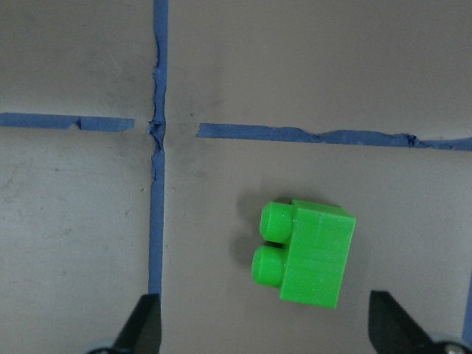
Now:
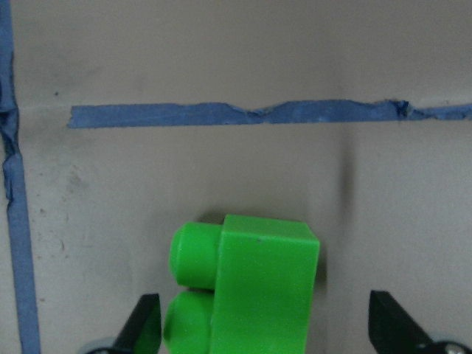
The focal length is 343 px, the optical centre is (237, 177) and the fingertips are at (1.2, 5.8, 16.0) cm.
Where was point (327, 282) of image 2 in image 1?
[354, 247]
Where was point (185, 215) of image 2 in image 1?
[266, 197]
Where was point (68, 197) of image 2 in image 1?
[191, 180]
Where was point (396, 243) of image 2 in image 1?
[400, 225]
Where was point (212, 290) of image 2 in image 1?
[284, 244]
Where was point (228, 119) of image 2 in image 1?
[299, 138]
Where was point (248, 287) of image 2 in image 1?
[310, 243]
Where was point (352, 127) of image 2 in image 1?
[378, 149]
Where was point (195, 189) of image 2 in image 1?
[274, 181]
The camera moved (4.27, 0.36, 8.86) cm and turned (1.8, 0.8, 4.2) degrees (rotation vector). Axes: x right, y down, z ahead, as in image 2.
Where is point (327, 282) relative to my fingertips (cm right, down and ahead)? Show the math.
Same point in image 1: (354, 247)
Lens distortion: small
Without the rotation = (354, 247) rotated by (-1.8, -0.8, -4.2) degrees = (355, 249)
Shift in y = 249 - 282 = -33 px
Pixels from centre = 249 - 177 = 72 px
Depth = (focal length × move down - pixels from centre × move ahead) / shift = (343 × 0.36 - 72 × 8.86) / (-33) = (123.48 - 637.92) / (-33) = -514.44 / (-33) = 15.6 cm
Right of the camera = (x - centre x) × depth / focal length = (327 - 237) × 15.6 / 343 = 4.1 cm
Down from the camera = (y - centre y) × depth / focal length = (282 - 177) × 15.6 / 343 = 4.8 cm
Offset = (right, down, depth) - fingertips = (4.1, 4.8, 15.6) - (1.2, 5.8, 16.0) = (2.9, -1.0, -0.4) cm
Between the fingers? maybe
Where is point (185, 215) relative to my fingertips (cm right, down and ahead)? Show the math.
Same point in image 1: (266, 197)
Lens distortion: small
Without the rotation = (266, 197) rotated by (-1.8, -0.8, -4.2) degrees = (263, 206)
Shift in x = 263 - 185 = 78 px
Pixels from centre = 263 - 237 = 26 px
Depth = (focal length × move right - pixels from centre × move ahead) / shift = (343 × 4.27 - 26 × 8.86) / 78 = (1464.61 - 230.36) / 78 = 1234.25 / 78 = 15.8 cm
Right of the camera = (x - centre x) × depth / focal length = (185 - 237) × 15.8 / 343 = -2.4 cm
Down from the camera = (y - centre y) × depth / focal length = (215 - 177) × 15.8 / 343 = 1.8 cm
Offset = (right, down, depth) - fingertips = (-2.4, 1.8, 15.8) - (1.2, 5.8, 16.0) = (-3.6, -4.0, -0.2) cm
Between the fingers? no
